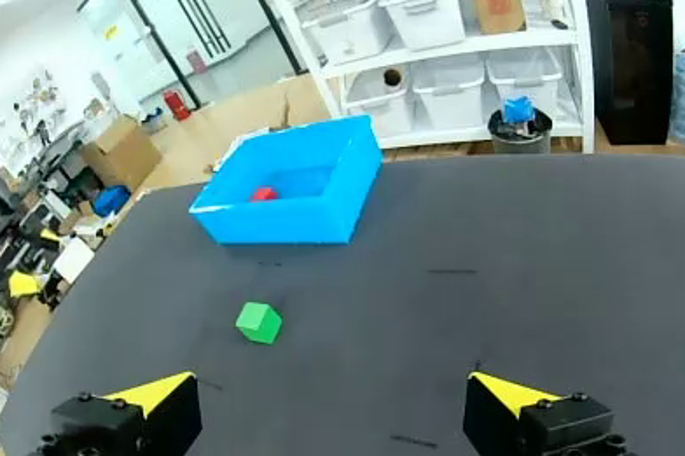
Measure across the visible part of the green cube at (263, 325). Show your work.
Real span ≈ 4.4 cm
Endpoints: (240, 313), (279, 333)
Apparent span = √((279 − 240)² + (333 − 313)²) = 44 px
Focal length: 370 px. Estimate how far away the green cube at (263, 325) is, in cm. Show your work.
Distance = focal length × real span ÷ apparent span = 370 × 4.4 ÷ 44 = 37.0 cm
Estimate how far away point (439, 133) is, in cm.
152.7
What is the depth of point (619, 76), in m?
1.081
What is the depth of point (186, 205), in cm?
65.4
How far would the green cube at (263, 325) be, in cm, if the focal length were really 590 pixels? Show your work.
Distance = focal length × real span ÷ apparent span = 590 × 4.4 ÷ 44 = 59.0 cm
